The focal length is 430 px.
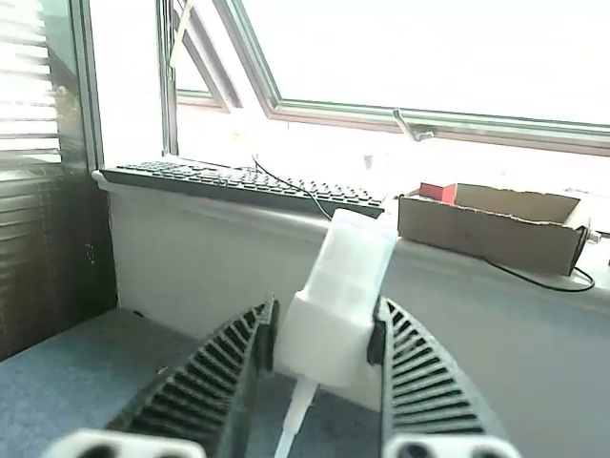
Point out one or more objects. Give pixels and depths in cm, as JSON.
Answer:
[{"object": "black keyboard", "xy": [249, 184], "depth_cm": 59.2}, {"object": "white ledge", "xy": [220, 204], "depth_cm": 60.3}, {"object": "brown carton", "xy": [486, 224], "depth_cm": 42.8}]

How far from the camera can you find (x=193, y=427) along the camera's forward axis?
0.08m

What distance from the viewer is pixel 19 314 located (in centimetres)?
72.3

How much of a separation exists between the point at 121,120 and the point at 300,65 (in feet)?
1.35

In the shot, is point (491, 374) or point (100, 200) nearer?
point (491, 374)

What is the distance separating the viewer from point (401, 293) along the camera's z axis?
542 mm

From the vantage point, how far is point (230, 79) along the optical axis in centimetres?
112.9

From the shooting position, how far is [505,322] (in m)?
0.49

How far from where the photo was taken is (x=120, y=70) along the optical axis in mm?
791

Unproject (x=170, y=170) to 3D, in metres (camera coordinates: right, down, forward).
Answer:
(-0.225, -0.091, 0.664)

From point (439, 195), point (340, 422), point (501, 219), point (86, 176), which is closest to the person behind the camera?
point (501, 219)

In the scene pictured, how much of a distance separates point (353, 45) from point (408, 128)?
0.20 meters

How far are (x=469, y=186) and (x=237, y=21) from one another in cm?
67.1

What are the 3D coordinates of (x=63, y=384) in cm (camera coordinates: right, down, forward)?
(-37.3, 22.8, 63.6)

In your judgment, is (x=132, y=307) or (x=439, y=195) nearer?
(x=439, y=195)

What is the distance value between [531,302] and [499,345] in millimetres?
67

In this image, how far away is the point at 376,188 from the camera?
617 millimetres

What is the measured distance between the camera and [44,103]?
0.69 m
